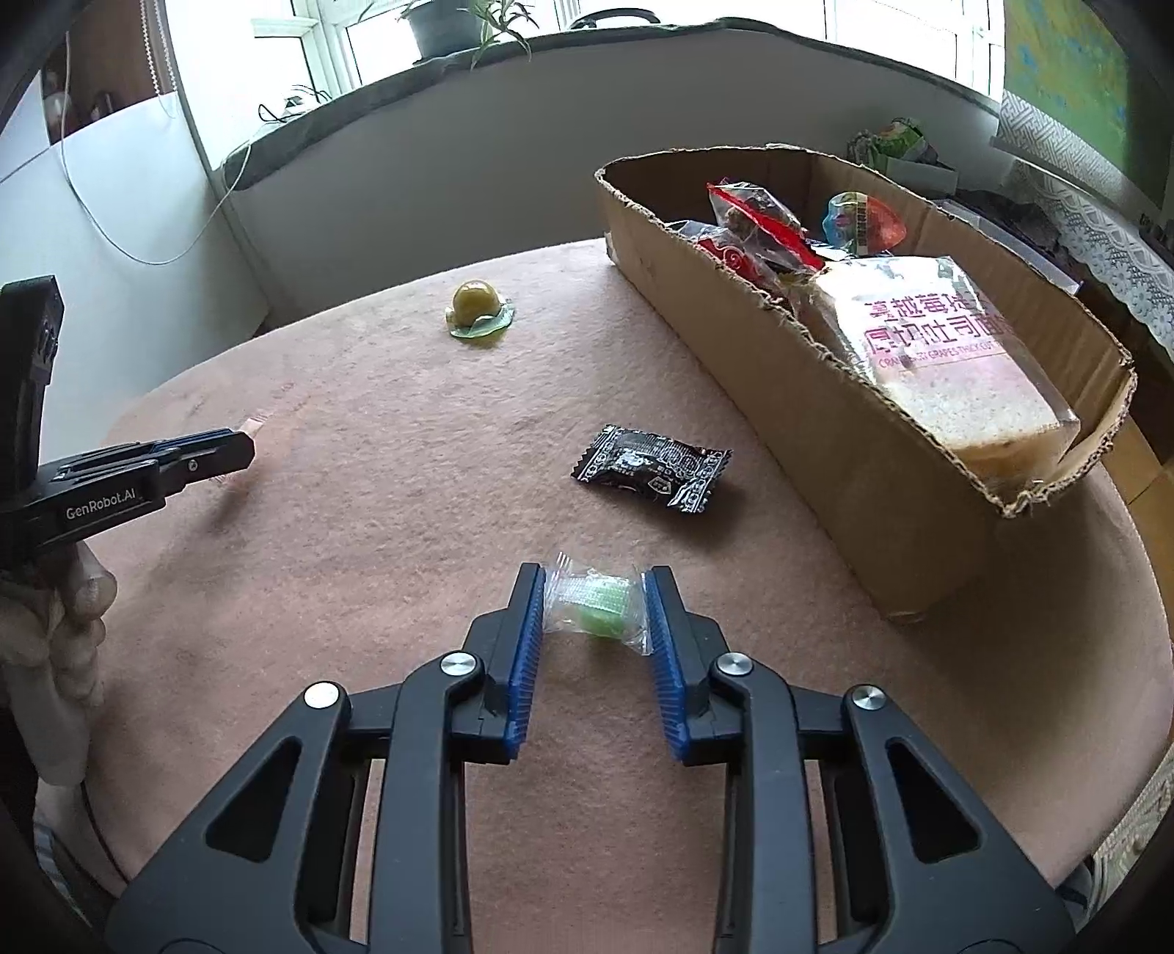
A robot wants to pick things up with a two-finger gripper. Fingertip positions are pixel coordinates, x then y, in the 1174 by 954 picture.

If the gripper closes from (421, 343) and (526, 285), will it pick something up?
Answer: Yes

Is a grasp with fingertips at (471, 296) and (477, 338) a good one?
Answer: Yes

